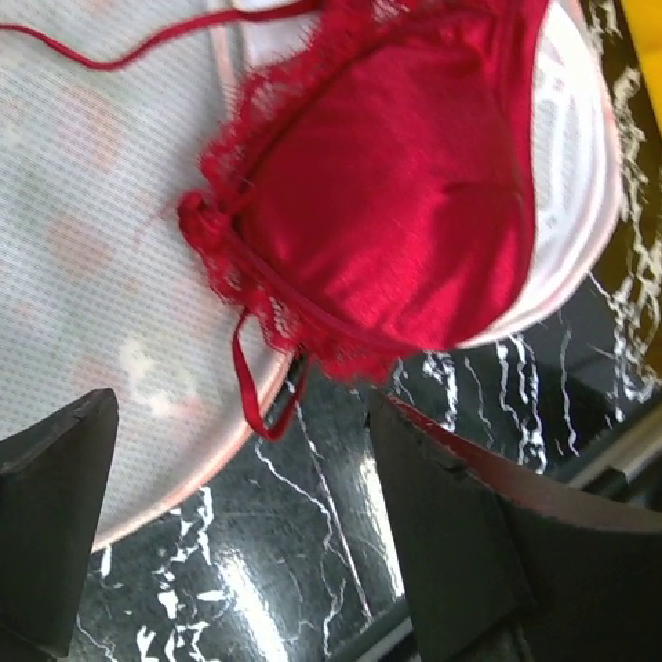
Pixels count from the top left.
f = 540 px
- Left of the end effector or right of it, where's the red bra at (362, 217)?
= right
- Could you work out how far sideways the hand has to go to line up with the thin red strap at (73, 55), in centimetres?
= left: 5.6
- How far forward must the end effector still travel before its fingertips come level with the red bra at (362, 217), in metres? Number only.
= 0.069
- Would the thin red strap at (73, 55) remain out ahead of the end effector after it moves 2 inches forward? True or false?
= true
